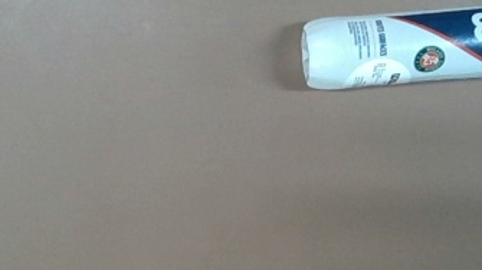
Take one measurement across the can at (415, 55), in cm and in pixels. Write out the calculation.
Actual size: about 6.9 cm
Opposite edges: (412, 12), (417, 81)
Apparent size = sqrt((417 - 412)^2 + (81 - 12)^2) = 69 px
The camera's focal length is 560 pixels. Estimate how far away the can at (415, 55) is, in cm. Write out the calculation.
Distance = focal length * actual size / apparent size = 560 * 6.9 / 69 = 56.0 cm
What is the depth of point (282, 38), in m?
0.626
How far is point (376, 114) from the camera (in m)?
0.634
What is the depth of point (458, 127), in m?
0.631
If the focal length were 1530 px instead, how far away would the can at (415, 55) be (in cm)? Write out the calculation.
Distance = focal length * actual size / apparent size = 1530 * 6.9 / 69 = 153.0 cm
